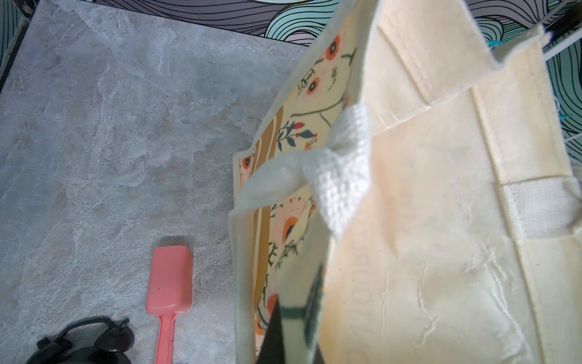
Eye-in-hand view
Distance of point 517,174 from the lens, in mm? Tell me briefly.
164 mm or so.
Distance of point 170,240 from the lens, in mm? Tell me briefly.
296 mm or so.
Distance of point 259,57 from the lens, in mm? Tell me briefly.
454 mm or so.
